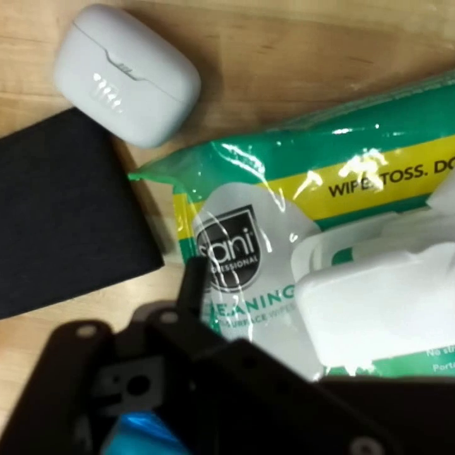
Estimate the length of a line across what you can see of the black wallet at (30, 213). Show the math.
Real size ~ 9.0 cm
Endpoints: (0, 139), (66, 299)
Size in the image = sqrt((66 - 0)**2 + (299 - 139)**2) = 173 px
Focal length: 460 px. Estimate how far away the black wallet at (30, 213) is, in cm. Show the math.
Distance from the camera = focal length * real size / size in the image = 460 * 9.0 / 173 = 23.9 cm
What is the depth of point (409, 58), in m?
0.214
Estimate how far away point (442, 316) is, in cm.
17.7
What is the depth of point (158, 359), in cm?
10.8
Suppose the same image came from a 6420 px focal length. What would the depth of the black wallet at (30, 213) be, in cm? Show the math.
Distance from the camera = focal length * real size / size in the image = 6420 * 9.0 / 173 = 334.0 cm
